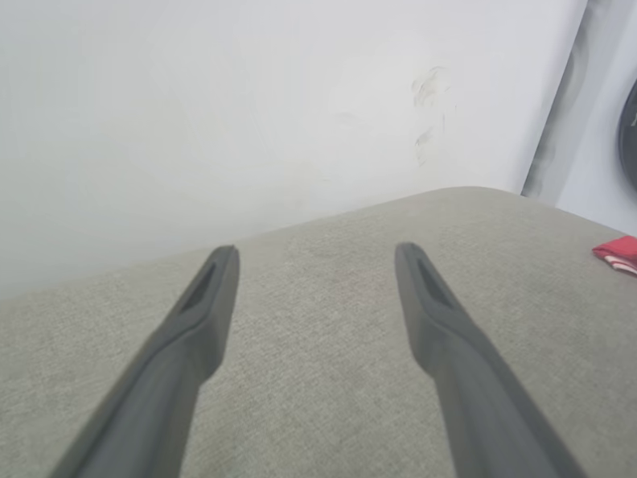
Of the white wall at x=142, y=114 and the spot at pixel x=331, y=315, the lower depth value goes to the spot at pixel x=331, y=315.
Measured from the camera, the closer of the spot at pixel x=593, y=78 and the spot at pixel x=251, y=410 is the spot at pixel x=251, y=410.
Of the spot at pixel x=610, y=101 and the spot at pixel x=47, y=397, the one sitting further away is the spot at pixel x=610, y=101.
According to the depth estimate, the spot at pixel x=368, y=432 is 7.0 inches from the camera.
